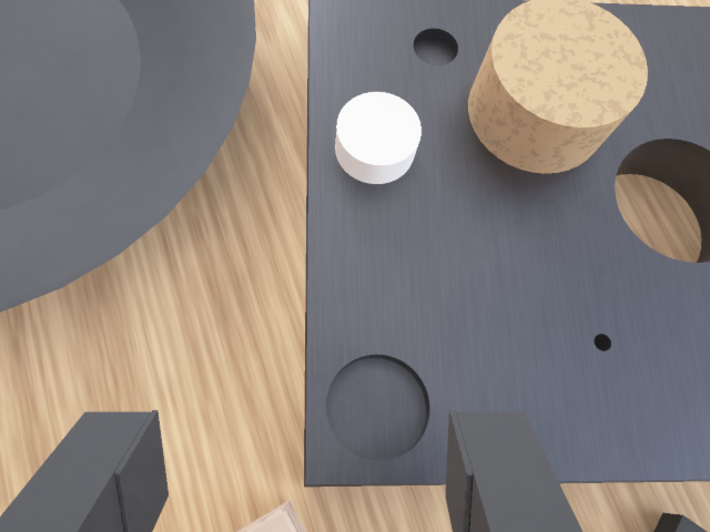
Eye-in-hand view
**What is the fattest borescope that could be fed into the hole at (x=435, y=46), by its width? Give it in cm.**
1.4cm

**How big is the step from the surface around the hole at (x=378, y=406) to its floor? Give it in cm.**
0.5cm

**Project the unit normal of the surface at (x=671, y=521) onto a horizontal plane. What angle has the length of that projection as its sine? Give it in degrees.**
90 deg

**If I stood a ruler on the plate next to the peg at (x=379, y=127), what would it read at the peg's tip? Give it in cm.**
1.1cm

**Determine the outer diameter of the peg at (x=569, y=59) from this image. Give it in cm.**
4.1cm

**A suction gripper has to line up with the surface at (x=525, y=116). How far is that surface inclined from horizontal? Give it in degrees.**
89 deg

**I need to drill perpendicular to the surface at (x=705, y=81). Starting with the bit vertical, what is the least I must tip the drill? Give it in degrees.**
0 deg

